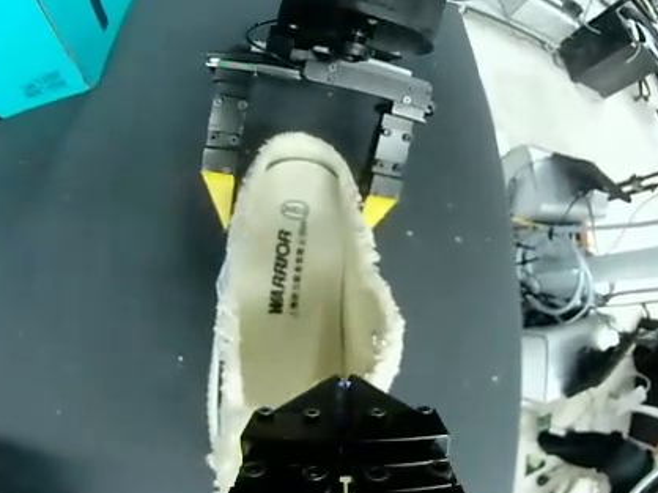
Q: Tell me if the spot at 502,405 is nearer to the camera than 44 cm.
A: yes
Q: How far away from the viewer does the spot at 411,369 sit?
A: 23.5 cm
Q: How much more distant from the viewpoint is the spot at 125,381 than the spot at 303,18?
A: 5.7 cm
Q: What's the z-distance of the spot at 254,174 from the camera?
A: 18.9 cm
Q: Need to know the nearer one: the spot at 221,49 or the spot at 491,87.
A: the spot at 221,49
